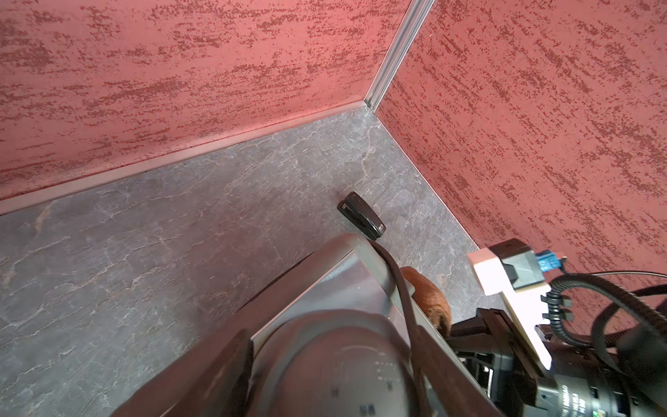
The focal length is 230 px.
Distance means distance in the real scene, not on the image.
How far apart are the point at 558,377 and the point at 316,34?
53.3cm

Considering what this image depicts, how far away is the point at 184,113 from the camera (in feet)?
1.32

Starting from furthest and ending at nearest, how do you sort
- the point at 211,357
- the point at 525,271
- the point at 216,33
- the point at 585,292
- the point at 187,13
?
the point at 585,292 > the point at 216,33 > the point at 187,13 > the point at 525,271 > the point at 211,357

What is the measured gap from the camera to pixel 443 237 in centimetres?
55.1

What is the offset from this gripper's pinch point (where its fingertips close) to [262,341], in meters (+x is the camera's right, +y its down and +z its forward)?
(-0.030, 0.004, 0.006)

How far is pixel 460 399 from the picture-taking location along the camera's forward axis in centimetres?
6.1

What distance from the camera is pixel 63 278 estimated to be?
315 mm

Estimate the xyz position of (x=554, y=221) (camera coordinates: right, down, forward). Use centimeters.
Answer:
(45.7, 2.7, 47.6)

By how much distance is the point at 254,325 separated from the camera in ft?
0.34

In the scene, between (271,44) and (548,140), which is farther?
(548,140)

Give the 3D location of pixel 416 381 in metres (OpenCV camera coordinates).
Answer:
(0.032, 0.062, 0.088)

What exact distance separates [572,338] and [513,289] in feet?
0.23

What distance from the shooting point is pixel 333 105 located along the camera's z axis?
2.105 feet

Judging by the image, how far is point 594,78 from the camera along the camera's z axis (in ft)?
1.21

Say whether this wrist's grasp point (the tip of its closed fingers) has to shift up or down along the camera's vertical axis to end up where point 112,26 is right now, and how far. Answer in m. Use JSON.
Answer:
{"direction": "up", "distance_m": 0.240}

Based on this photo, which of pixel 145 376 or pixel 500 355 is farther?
pixel 145 376

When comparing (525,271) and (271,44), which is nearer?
(525,271)

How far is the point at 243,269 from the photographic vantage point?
15.31 inches

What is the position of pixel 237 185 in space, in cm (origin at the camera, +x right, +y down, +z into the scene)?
(-17.9, -4.0, 44.9)

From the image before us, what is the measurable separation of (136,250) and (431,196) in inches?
24.00

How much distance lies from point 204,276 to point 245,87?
0.32 m

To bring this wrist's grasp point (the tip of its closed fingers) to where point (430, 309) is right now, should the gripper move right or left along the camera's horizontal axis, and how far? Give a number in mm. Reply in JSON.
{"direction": "right", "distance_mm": 96}

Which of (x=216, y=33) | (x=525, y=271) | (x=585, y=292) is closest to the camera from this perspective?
(x=525, y=271)

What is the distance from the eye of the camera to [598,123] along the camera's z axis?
1.254ft

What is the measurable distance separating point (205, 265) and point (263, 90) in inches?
12.67

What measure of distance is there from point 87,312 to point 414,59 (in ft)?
2.50

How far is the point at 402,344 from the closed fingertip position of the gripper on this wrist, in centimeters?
3.0
